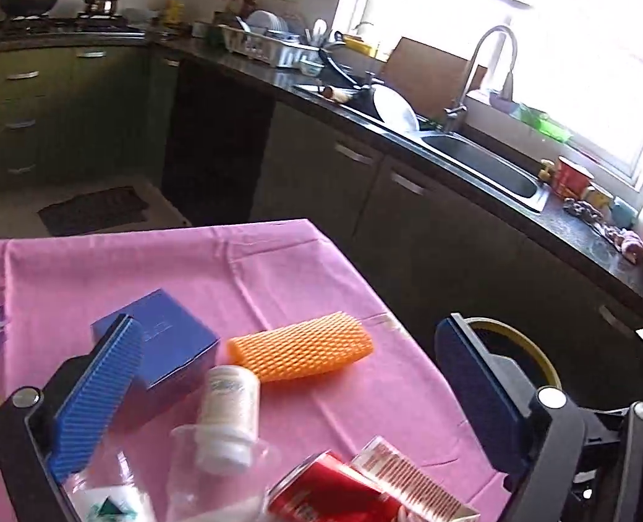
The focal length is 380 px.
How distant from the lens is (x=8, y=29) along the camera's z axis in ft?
3.33

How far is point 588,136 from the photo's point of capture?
1.07 meters

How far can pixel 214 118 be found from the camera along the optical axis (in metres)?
1.29

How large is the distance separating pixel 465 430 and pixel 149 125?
179.2cm

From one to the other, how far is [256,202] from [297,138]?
30.2cm

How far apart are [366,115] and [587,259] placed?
2.304 ft

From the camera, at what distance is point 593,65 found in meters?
0.96

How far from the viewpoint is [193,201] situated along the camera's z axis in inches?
60.80

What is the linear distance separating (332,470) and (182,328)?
164 mm

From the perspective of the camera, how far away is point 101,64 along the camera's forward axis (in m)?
1.30

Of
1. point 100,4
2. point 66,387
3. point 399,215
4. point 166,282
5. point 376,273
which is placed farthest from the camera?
point 100,4

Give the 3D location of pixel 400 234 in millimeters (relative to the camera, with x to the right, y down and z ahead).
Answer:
(202, -66, 962)

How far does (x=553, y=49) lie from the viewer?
1.04 m

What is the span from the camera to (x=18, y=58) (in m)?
0.99

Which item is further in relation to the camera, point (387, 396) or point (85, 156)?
point (85, 156)

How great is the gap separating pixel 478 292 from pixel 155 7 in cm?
222.1

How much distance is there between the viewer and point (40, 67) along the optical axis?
1.09 metres

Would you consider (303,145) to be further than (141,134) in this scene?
No

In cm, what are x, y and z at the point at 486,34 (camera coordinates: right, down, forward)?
(54.4, -68.9, 96.4)

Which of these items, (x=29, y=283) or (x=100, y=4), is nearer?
(x=29, y=283)

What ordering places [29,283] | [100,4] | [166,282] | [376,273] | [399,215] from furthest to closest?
[100,4] > [376,273] > [399,215] > [166,282] > [29,283]

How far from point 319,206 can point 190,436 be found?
35.96 inches

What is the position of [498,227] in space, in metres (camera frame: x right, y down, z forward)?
(0.399, -0.067, 0.787)
